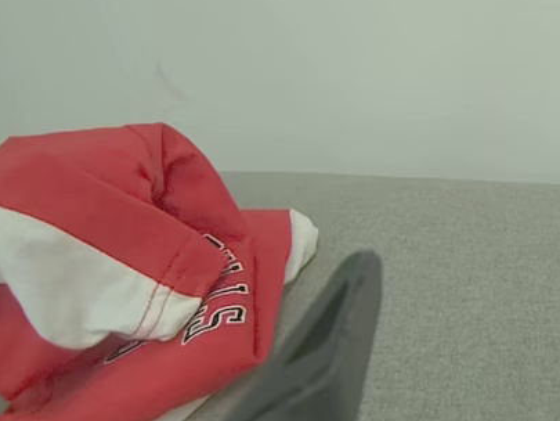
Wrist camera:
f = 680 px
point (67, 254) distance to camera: 29 cm
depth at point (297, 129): 67 cm
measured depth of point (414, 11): 59 cm
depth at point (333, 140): 66 cm
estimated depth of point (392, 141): 65 cm
